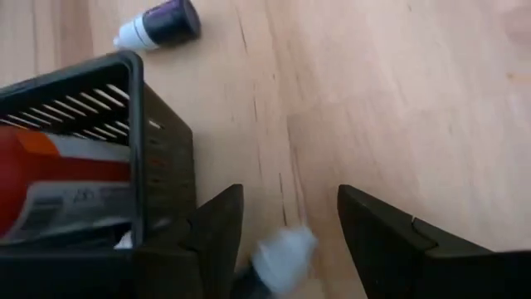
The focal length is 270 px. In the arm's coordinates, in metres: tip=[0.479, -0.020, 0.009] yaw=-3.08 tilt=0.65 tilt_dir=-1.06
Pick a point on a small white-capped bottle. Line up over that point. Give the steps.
Small white-capped bottle: at (282, 251)
Going straight down, the gripper lands at: (297, 200)
Offset right in the image ≈ -0.007 m
Offset up in the image ≈ -0.022 m
Image right, in the arm's axes = (cos(yaw), sin(yaw)) = (cos(-3.08), sin(-3.08)) = (-0.998, -0.062)
Image up, in the arm's axes = (-sin(yaw), cos(yaw)) = (0.062, -0.998)
Move = offset right · image right + offset up · image up = -0.007 · (-0.998, -0.062) + (-0.022) · (0.062, -0.998) = (0.006, 0.022) m
Target = tip + move = (0.479, -0.020) + (0.006, 0.022) = (0.485, 0.002) m
Length of the move = √(0.006² + 0.022²) = 0.023 m
Lined up before the move (within 0.02 m)? 0.023 ≥ 0.02, so no
